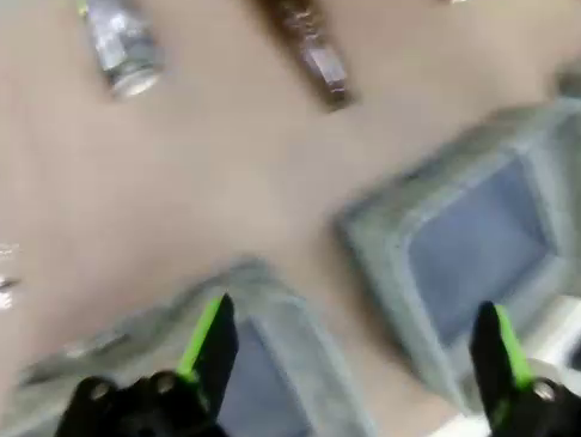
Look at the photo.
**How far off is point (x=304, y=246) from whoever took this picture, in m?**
0.406 m

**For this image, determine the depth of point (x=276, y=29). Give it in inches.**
15.3 in

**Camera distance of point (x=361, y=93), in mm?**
419 mm

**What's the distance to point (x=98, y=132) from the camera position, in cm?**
35.8 cm

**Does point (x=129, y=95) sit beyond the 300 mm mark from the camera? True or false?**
true

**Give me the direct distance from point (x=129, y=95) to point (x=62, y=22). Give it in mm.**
107 mm

